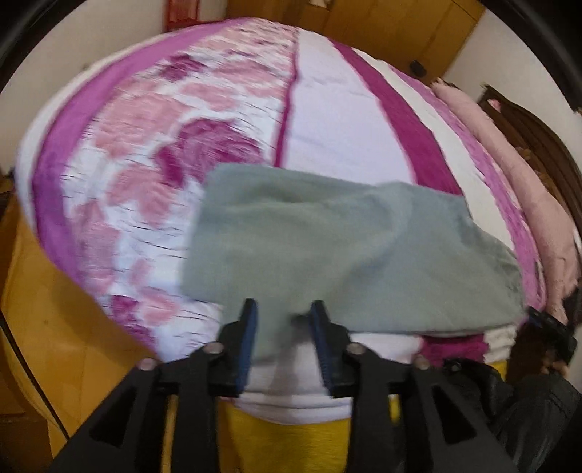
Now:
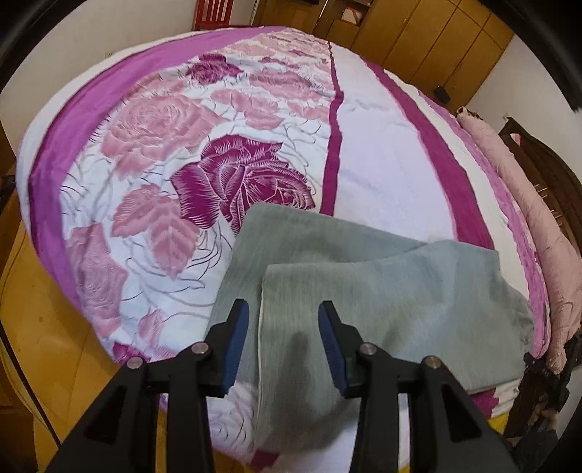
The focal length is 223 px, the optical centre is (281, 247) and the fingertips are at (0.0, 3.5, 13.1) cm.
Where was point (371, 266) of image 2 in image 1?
[320, 205]
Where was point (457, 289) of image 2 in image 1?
[415, 226]
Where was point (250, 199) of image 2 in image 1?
[212, 163]
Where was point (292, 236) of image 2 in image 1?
[247, 186]
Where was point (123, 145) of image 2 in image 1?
[110, 137]
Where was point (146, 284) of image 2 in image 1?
[135, 238]
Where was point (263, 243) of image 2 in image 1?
[223, 193]
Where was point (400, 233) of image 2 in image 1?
[348, 178]
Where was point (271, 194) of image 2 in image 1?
[230, 157]
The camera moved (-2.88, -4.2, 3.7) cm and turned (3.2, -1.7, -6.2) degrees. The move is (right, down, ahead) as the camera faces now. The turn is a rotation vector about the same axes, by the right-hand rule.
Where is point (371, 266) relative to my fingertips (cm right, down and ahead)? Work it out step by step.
Same point in image 1: (320, 205)
Lens distortion: small
Corrected for the turn = (320, 205) rotated by (-3.2, 1.7, 6.2) degrees = (330, 222)
Shift in y = 222 - 266 = -44 px
Pixels from centre = 222 - 247 = -25 px
Depth = (focal length · move down - pixels from centre · move ahead) / shift = (223 · (-4.2) - (-25) · 3.7) / (-44) = (-936.6 - (-92.5)) / (-44) = -844.1 / (-44) = 19.2 cm
Right of the camera ≈ 8.3 cm
Down from the camera ≈ 1.7 cm
From the fingertips = (right, down, depth) - fingertips = (8.3, 1.7, 19.2) - (0.0, 3.5, 13.1) = (8.3, -1.8, 6.1) cm
Would the fingertips close on that exact spot? no
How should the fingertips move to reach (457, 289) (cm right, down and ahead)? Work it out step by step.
Same point in image 1: (415, 226)
Lens distortion: too large to triangulate
Estimated depth ≈ 19.5 cm
Right of the camera ≈ 20.3 cm
Down from the camera ≈ 4.8 cm
From the fingertips = (right, down, depth) - fingertips = (20.3, 4.8, 19.5) - (0.0, 3.5, 13.1) = (20.3, 1.3, 6.4) cm
Would the fingertips close on that exact spot? no
